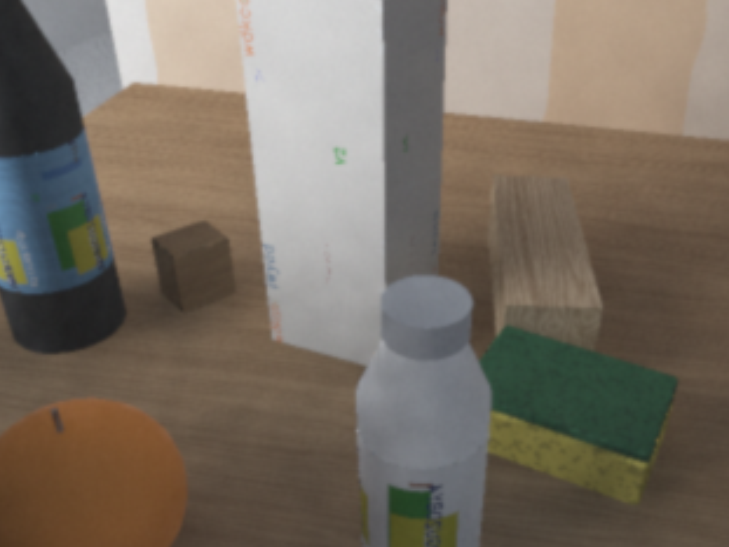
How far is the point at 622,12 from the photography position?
2.140ft

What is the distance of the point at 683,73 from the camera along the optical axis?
66.5 cm

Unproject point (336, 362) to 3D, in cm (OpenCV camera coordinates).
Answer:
(-1.4, 4.9, 44.1)

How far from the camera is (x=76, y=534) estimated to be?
0.285 metres

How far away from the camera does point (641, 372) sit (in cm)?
37.4

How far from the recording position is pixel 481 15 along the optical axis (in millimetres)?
685

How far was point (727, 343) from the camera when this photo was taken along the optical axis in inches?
17.46

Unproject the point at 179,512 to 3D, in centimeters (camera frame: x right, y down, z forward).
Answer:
(-6.9, 9.1, 31.6)

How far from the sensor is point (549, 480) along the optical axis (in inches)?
14.34

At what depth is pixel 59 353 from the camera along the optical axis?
45.5 cm

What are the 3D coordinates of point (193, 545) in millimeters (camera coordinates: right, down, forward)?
(-70, 113, 344)

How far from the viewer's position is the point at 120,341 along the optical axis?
46.2 cm
